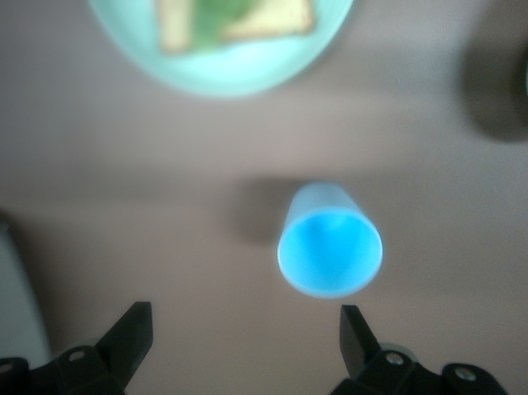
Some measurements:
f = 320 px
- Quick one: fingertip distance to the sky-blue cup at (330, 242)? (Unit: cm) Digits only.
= 16.0
